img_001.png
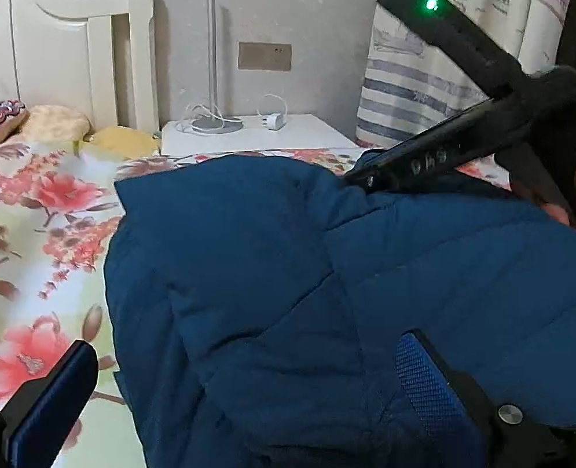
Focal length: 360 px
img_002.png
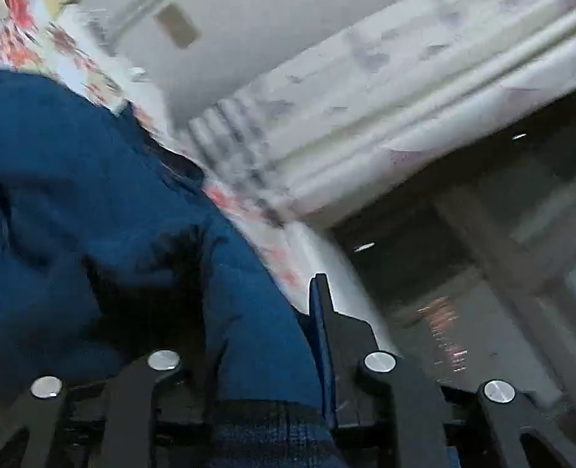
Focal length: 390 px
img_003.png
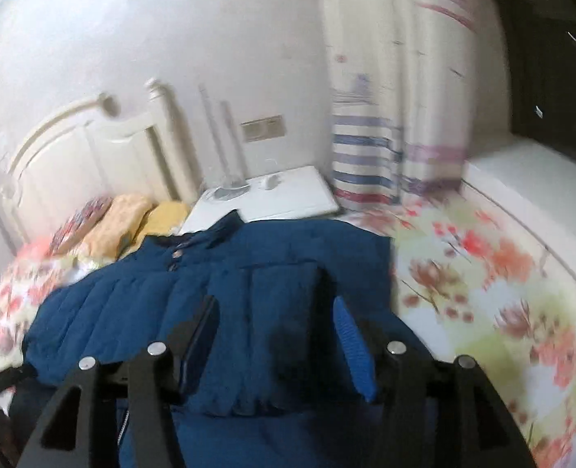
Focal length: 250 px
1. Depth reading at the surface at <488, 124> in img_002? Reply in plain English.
I'd say 88.4 cm.
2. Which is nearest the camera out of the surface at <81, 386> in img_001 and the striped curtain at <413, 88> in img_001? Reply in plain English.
It looks like the surface at <81, 386> in img_001 is nearer.
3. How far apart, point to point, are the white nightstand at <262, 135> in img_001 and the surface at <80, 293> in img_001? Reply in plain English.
roughly 78.5 cm
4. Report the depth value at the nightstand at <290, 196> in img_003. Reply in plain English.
Maybe 81.5 cm.
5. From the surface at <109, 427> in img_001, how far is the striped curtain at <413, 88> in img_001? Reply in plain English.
Around 97.6 cm, point to point.
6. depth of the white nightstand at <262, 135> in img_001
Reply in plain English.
It's about 93.2 cm away.
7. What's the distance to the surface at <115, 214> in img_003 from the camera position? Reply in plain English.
The surface at <115, 214> in img_003 sits about 84.8 cm away.
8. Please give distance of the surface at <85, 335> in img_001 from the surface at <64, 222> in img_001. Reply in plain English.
Approximately 14.2 cm.
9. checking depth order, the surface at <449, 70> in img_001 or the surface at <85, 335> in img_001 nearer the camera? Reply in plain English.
The surface at <85, 335> in img_001 is in front.
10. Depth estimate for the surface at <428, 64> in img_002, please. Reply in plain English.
Depth: 99.0 cm.
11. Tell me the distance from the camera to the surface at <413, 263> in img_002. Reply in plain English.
Approximately 138.4 cm.
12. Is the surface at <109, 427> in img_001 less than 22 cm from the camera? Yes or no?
Yes
